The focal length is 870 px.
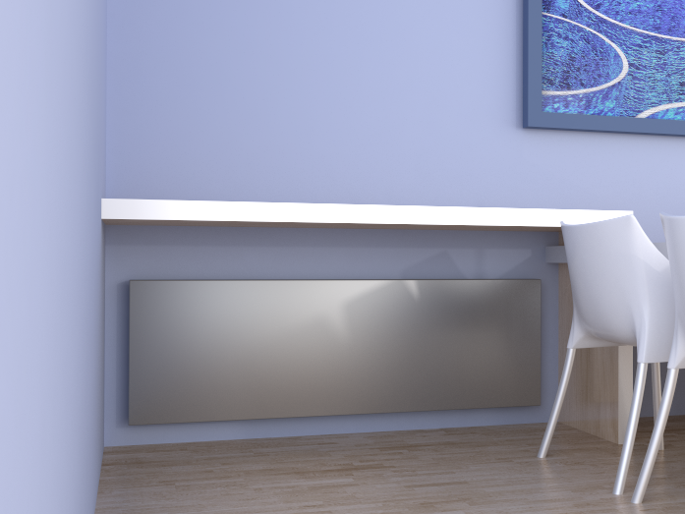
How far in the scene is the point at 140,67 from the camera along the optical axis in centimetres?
315

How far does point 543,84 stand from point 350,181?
0.88 metres

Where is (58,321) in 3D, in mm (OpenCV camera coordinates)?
(-353, 81, 1111)

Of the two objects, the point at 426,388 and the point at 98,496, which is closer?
the point at 98,496

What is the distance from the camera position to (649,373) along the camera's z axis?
11.9ft

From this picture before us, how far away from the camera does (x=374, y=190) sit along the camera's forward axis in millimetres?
3349

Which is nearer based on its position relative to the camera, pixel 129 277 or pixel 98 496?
pixel 98 496

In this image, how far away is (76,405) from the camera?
4.87ft

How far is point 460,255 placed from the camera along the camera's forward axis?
3429 millimetres

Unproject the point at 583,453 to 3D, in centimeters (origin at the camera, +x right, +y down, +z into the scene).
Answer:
(82, 67, 293)

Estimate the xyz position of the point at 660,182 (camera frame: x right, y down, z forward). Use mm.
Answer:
(1358, -319, 3642)

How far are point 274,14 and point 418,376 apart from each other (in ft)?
4.80

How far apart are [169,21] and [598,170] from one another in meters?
1.80

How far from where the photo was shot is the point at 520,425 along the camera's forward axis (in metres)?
3.46

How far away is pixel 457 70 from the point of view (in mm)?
3429

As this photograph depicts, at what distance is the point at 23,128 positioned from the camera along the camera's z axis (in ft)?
2.42

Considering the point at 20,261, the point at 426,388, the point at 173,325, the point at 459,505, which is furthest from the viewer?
the point at 426,388

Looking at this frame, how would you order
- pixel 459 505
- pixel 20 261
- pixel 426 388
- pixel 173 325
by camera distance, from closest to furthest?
pixel 20 261 < pixel 459 505 < pixel 173 325 < pixel 426 388

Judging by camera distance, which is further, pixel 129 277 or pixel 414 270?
pixel 414 270

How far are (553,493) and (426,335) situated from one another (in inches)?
39.2

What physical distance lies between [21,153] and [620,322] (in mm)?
2155

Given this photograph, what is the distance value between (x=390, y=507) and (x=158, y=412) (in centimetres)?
109

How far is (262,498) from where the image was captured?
2415 mm
